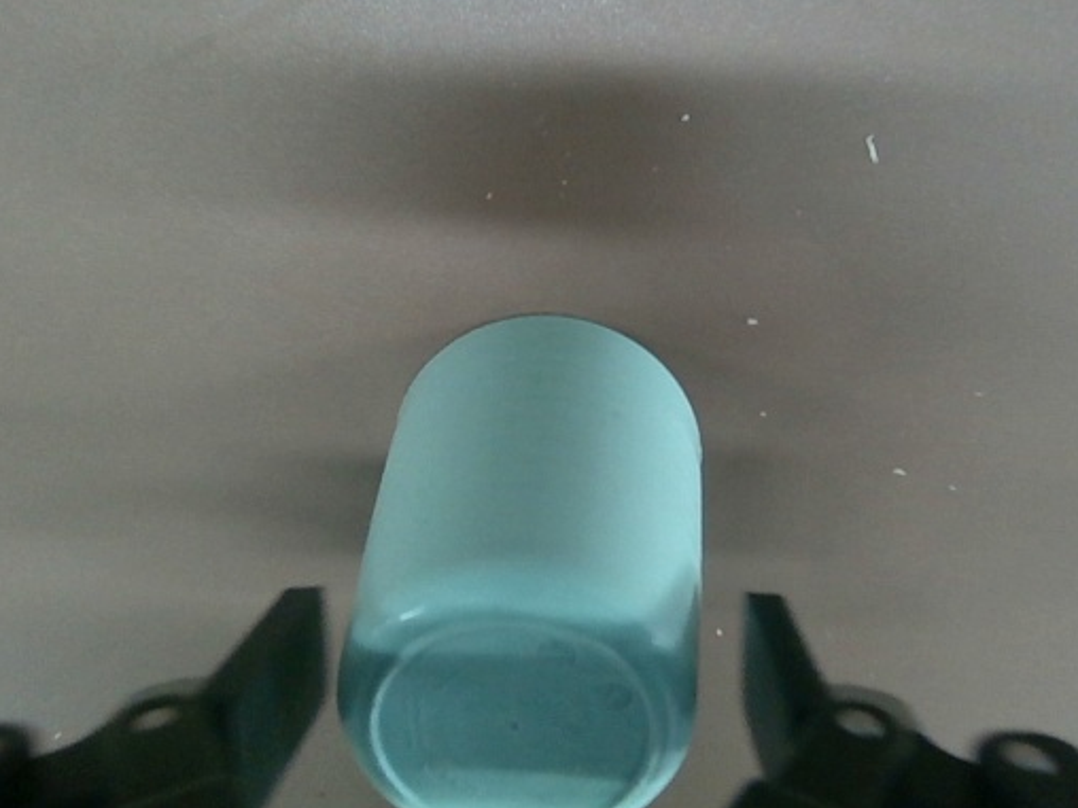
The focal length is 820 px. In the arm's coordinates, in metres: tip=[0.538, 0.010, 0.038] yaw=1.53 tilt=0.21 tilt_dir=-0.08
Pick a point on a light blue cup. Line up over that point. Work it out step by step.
Light blue cup: pixel (520, 658)
Going straight down, the gripper lands at: (541, 622)
Error right in the image: about 0.001 m
Error up in the image: about 0.026 m, ignoring height (the point only appears below the landing spot because of the viewpoint)
Image right, in the arm's axes = (cos(yaw), sin(yaw)) = (cos(1.53), sin(1.53)) = (0.041, 0.999)
Image up, in the arm's axes = (-sin(yaw), cos(yaw)) = (-0.999, 0.041)
Move = error right * image right + error up * image up = 0.001 * (0.041, 0.999) + 0.026 * (-0.999, 0.041) = (-0.026, 0.002) m
Target = tip + move = (0.538, 0.010) + (-0.026, 0.002) = (0.512, 0.012) m
Distance to move = sqrt((-0.026)^2 + 0.002^2) = 0.026 m
Lined up before the move (within 0.02 m)? 0.026 >= 0.02, so no
